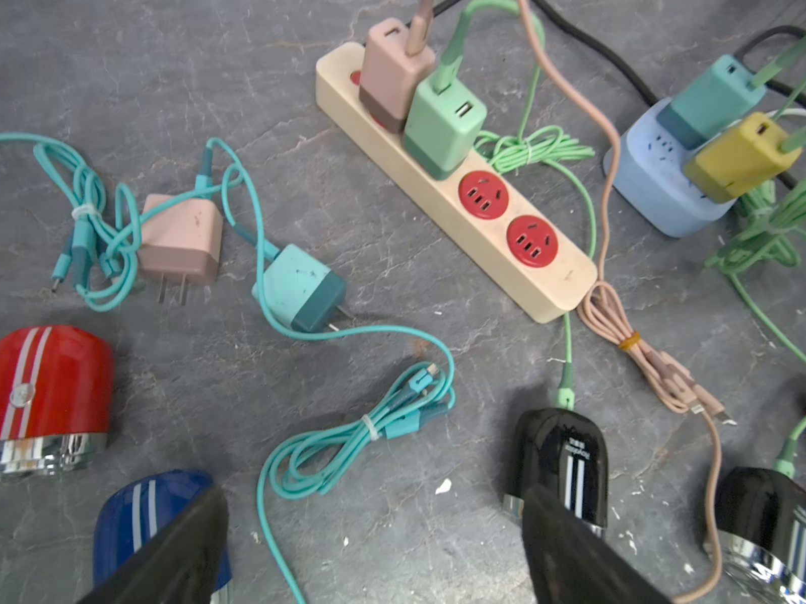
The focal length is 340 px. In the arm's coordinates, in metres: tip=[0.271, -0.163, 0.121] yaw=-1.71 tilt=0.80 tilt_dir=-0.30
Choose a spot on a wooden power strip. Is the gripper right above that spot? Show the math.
Wooden power strip: at (548, 290)
Spot straight below the gripper: (348, 463)
Error right in the image ~ 0.130 m
Error up in the image ~ 0.097 m
Image right, in the arm's axes = (cos(yaw), sin(yaw)) = (cos(-1.71), sin(-1.71)) = (-0.139, -0.990)
Image up, in the arm's axes = (-sin(yaw), cos(yaw)) = (0.990, -0.139)
Move = error right * image right + error up * image up = 0.130 * (-0.139, -0.990) + 0.097 * (0.990, -0.139) = (0.078, -0.142) m
New position = tip + move = (0.271, -0.163) + (0.078, -0.142) = (0.349, -0.305) m
Length of the move = sqrt(0.078**2 + (-0.142)**2) = 0.162 m
Lined up (within 0.02 m)? 0.162 >= 0.02, so no
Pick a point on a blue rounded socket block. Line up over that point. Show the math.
Blue rounded socket block: at (653, 183)
Spot straight below the gripper: (348, 463)
Error right in the image ~ 0.240 m
Error up in the image ~ 0.190 m
Image right, in the arm's axes = (cos(yaw), sin(yaw)) = (cos(-1.71), sin(-1.71)) = (-0.139, -0.990)
Image up, in the arm's axes = (-sin(yaw), cos(yaw)) = (0.990, -0.139)
Move = error right * image right + error up * image up = 0.240 * (-0.139, -0.990) + 0.190 * (0.990, -0.139) = (0.155, -0.264) m
New position = tip + move = (0.271, -0.163) + (0.155, -0.264) = (0.426, -0.427) m
Length of the move = sqrt(0.155**2 + (-0.264)**2) = 0.306 m
Lined up before the move (within 0.02 m)? 0.306 >= 0.02, so no
